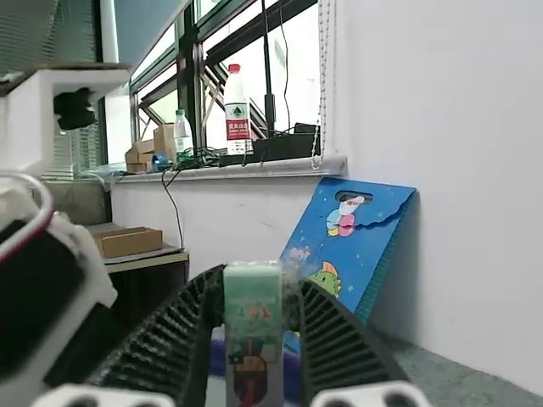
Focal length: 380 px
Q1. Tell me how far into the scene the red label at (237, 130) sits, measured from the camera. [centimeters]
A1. Approximately 96.4 centimeters

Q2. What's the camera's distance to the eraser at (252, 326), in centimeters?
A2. Approximately 11.4 centimeters

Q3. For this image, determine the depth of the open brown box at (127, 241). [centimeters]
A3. Approximately 124.4 centimeters

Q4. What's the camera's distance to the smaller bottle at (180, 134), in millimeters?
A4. Approximately 1396 millimeters

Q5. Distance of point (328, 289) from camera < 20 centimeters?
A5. No

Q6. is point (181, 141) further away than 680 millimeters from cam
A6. Yes

